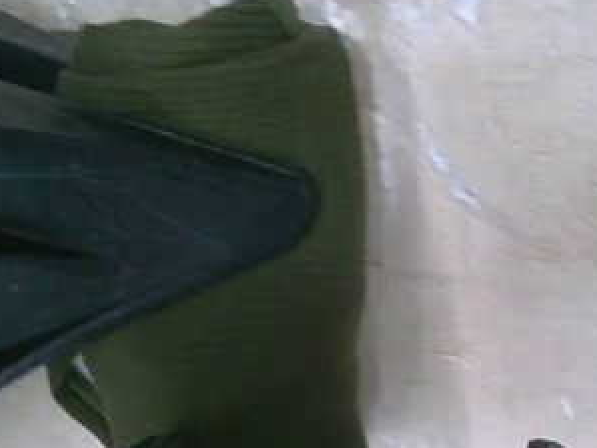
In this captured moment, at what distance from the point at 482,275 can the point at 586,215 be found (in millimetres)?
25

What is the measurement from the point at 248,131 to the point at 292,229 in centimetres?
1.9

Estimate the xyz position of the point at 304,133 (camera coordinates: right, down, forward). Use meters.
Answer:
(0.002, -0.017, 0.163)

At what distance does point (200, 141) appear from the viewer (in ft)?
0.51

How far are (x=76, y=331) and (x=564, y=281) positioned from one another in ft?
0.33

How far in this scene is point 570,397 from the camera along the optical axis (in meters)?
0.18

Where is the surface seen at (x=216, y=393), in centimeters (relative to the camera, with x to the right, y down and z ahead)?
(-1.5, 3.2, 16.3)

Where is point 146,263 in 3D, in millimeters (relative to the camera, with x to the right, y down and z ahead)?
(-25, 7, 148)

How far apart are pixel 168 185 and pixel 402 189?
0.185ft

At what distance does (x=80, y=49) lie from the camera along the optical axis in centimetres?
15.8

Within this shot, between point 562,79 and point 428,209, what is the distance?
38mm

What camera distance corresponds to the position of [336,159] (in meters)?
0.17

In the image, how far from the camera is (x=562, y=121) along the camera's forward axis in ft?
0.58

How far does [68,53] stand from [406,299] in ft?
0.27

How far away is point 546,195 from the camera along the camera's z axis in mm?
178

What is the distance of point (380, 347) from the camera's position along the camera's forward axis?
7.43 inches

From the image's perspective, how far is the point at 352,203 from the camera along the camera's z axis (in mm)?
172

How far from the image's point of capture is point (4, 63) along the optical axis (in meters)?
0.16
